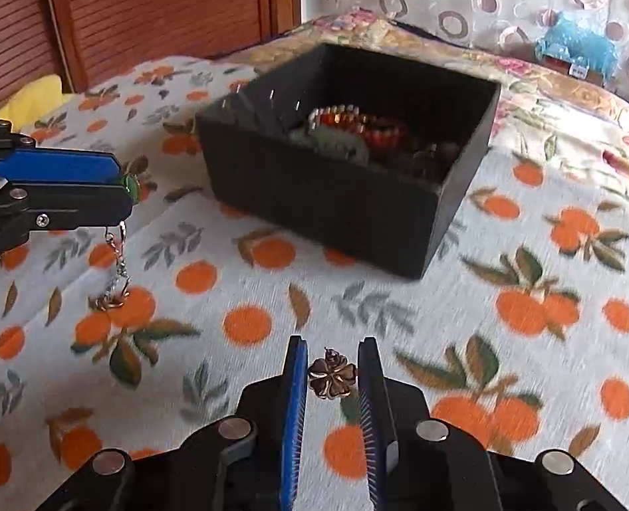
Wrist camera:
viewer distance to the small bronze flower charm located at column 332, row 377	11.8cm
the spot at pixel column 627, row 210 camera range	21.4cm
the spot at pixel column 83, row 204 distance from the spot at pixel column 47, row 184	1.7cm
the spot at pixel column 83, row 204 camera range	13.7cm
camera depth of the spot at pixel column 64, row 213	13.0cm
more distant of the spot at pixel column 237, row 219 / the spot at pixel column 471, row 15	the spot at pixel column 471, row 15
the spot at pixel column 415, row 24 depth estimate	181.2cm
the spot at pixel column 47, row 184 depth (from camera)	12.6cm
